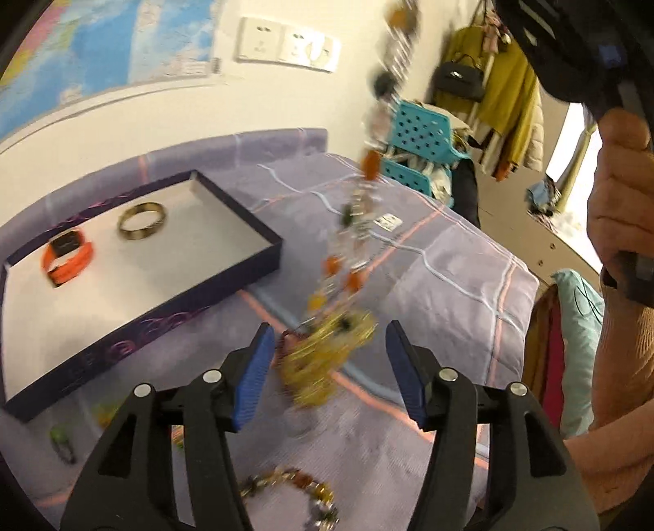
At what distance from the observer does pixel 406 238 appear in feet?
1.000

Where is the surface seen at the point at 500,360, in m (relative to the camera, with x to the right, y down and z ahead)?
(0.164, 0.093, 0.187)

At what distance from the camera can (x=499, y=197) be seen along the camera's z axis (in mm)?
1593

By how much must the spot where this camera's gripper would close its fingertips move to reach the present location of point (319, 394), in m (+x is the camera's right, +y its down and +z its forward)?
(-0.006, 0.046, 0.009)

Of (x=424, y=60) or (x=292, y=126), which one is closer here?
(x=292, y=126)

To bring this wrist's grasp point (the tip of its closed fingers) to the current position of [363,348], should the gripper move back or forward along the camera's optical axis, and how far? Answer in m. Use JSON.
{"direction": "forward", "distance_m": 0.050}

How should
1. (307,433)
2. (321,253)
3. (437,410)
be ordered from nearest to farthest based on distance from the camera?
(437,410)
(307,433)
(321,253)

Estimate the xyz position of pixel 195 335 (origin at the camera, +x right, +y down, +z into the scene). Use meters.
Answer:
(-0.096, 0.051, 0.158)

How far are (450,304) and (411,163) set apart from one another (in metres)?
0.708

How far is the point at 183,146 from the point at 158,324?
0.306 meters

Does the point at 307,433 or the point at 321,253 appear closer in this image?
the point at 307,433

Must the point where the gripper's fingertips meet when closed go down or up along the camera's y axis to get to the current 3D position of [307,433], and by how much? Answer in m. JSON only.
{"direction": "down", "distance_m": 0.068}

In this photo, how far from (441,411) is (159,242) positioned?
0.264 metres

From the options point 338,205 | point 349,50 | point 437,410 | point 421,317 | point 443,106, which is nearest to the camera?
point 437,410

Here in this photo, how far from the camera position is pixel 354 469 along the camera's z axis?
111 millimetres

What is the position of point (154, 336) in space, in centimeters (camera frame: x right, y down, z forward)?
(-12.4, 5.2, 14.1)

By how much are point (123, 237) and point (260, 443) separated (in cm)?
23.9

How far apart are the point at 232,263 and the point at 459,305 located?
8.98 inches

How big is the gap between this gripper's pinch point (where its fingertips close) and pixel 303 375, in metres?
0.036

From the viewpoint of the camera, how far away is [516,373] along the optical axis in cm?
17.8

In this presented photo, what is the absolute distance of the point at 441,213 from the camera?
0.387 meters

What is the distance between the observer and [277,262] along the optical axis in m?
0.217

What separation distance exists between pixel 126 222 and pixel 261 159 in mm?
293

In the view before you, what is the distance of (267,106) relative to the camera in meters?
0.406

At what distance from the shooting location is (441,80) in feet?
2.662

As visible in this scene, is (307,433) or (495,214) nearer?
(307,433)

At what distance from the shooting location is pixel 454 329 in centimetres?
20.9
